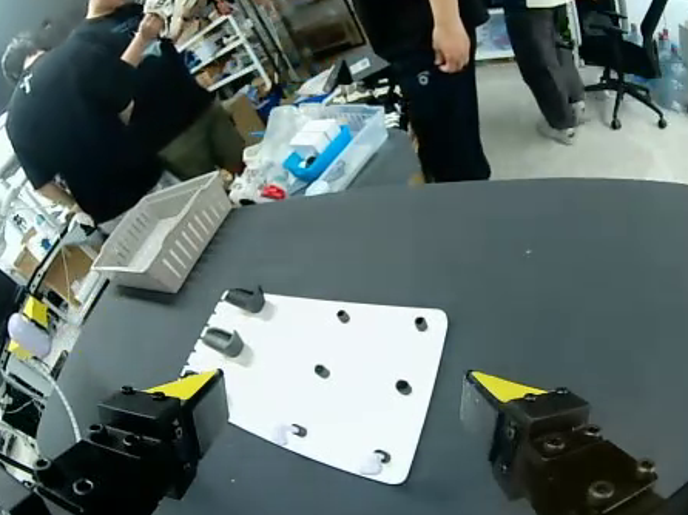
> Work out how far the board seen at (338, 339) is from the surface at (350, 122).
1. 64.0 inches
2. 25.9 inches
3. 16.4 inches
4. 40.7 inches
2
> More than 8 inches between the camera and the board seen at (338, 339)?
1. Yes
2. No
1
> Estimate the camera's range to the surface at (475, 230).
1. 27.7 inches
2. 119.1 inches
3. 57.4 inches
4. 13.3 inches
4
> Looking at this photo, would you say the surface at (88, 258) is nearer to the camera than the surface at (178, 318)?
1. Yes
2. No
2
